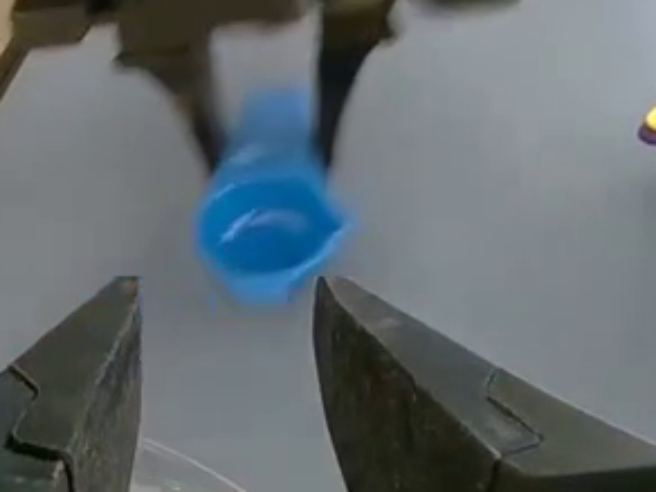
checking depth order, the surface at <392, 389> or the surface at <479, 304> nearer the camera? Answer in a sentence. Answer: That would be the surface at <392, 389>.
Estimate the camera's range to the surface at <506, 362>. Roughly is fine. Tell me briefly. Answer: Roughly 0.29 meters.
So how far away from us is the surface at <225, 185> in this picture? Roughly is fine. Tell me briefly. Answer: 0.30 meters.
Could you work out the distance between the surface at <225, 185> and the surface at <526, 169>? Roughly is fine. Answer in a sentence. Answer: I'd say 0.14 meters.
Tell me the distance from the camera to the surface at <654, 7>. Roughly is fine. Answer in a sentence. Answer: It's about 0.45 meters away.
